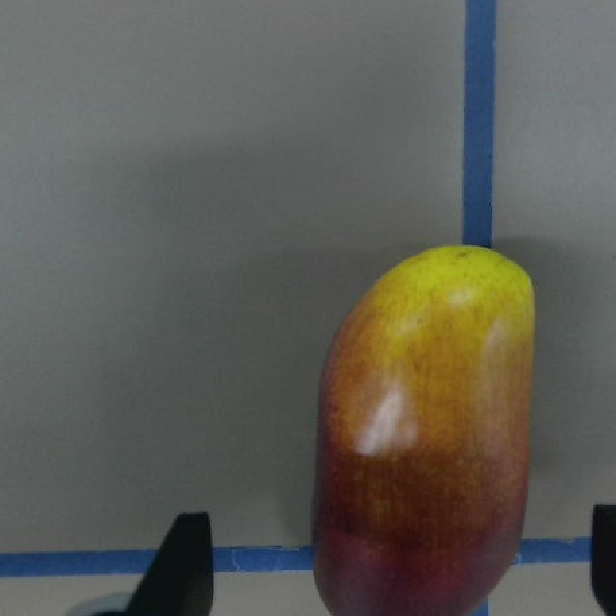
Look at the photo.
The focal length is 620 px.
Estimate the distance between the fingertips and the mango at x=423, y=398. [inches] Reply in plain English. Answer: The mango at x=423, y=398 lies roughly 1.3 in from the fingertips.
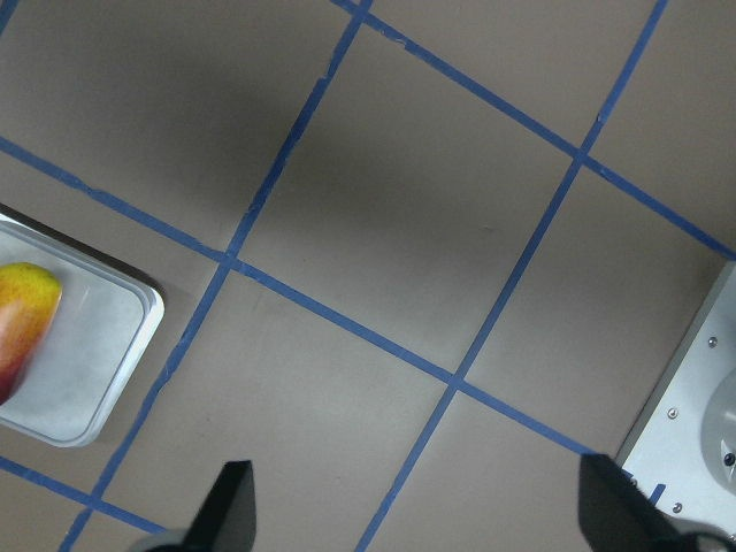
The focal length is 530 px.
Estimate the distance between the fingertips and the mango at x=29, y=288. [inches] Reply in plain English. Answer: The mango at x=29, y=288 lies roughly 13.7 in from the fingertips.
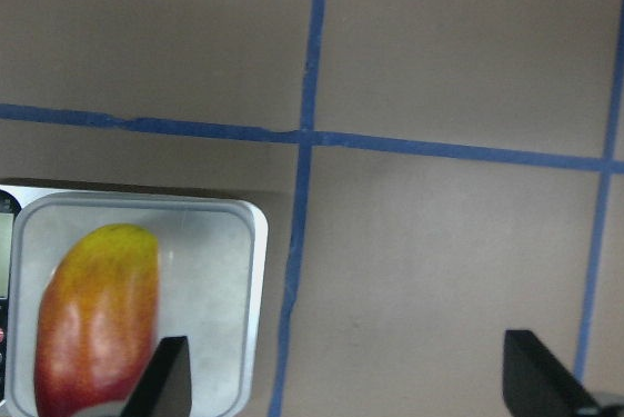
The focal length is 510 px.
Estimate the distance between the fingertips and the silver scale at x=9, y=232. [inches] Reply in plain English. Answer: The silver scale at x=9, y=232 lies roughly 10.2 in from the fingertips.
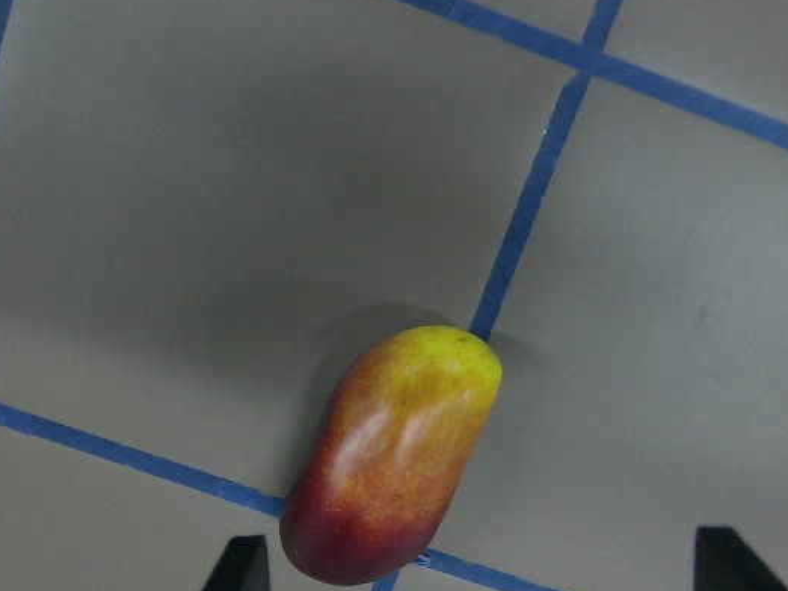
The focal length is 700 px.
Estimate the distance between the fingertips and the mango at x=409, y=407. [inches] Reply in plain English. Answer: The mango at x=409, y=407 lies roughly 4.3 in from the fingertips.
